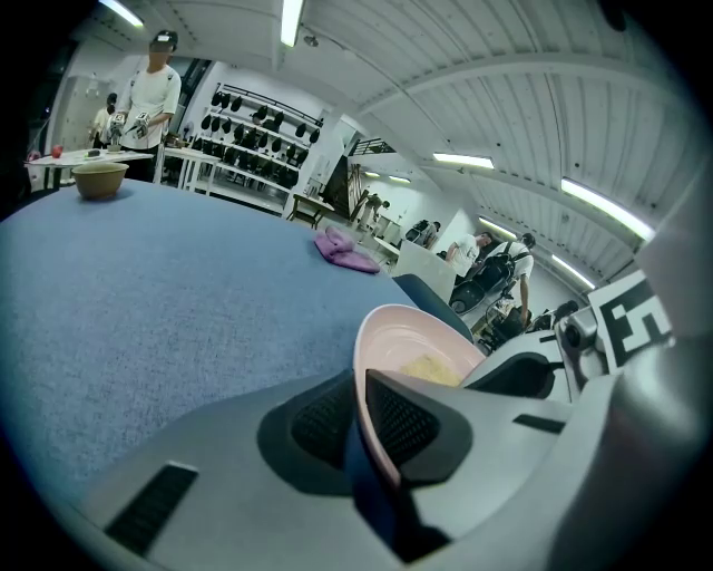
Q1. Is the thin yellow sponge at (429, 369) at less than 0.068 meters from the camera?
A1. no

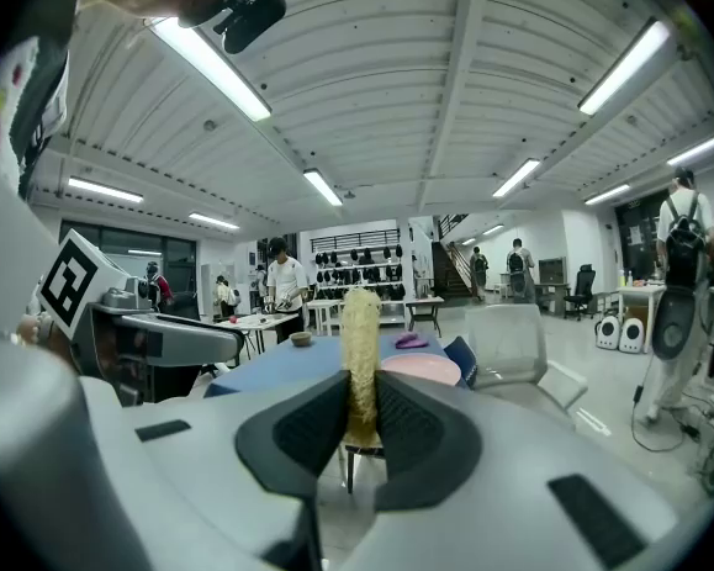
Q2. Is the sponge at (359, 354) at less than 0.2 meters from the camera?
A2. yes

